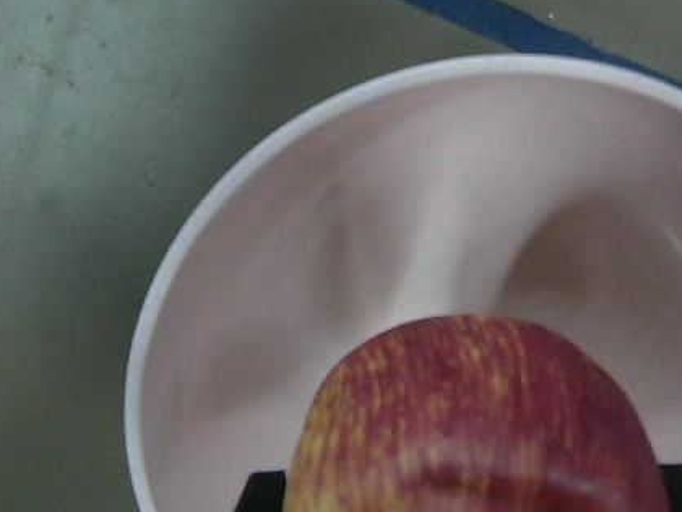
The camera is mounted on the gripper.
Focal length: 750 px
Prompt: Find the distance between pixel (x=364, y=345) and the camera. Report lengths in m. Leave out the unit.
Response: 0.140

Prompt: Which object has the greater depth, pixel (x=398, y=481) or pixel (x=587, y=348)?
Response: pixel (x=587, y=348)

Prompt: How far does the camera sit from pixel (x=241, y=377)? Report lengths in m. Leave out the unit.
Response: 0.215

Prompt: Length of the straight line joining pixel (x=7, y=153) and pixel (x=587, y=348)? Report lengths in m. Leave out the unit.
Response: 0.172

Prompt: Which has the larger distance to the camera, pixel (x=26, y=488) or pixel (x=663, y=282)?
Response: pixel (x=26, y=488)

Prompt: What depth would a depth sensor at the camera report for pixel (x=7, y=153)? Report lengths in m. Leave out the unit.
Response: 0.214

Prompt: Distance of pixel (x=241, y=377) relative to pixel (x=663, y=282)? Report lengths in m. Leave out the unit.
Response: 0.123

